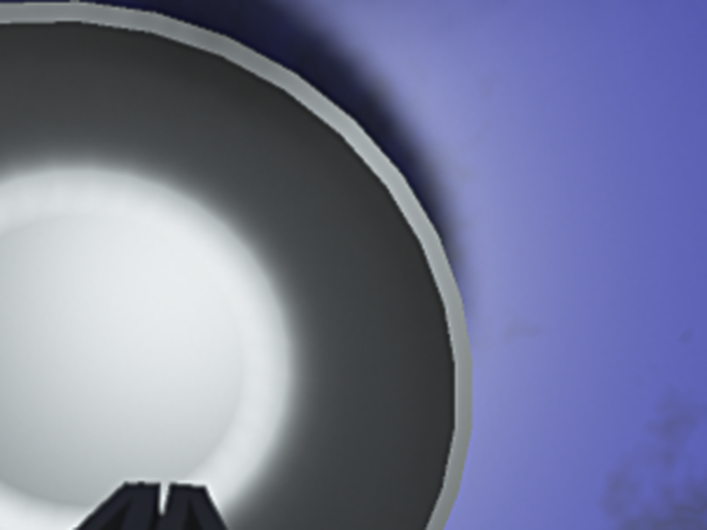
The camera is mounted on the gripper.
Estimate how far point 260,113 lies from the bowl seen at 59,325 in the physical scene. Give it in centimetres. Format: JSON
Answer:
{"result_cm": 5.8}
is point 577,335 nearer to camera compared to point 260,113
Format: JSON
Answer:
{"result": false}
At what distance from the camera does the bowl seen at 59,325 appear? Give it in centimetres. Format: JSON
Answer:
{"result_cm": 21.6}
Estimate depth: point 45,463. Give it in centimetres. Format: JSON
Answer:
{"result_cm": 22.4}
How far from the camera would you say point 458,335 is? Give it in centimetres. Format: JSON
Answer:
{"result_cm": 20.1}
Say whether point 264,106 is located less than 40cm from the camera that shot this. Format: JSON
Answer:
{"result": true}
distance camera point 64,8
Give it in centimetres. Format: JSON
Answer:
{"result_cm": 18.0}
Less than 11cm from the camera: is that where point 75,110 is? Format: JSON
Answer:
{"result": false}
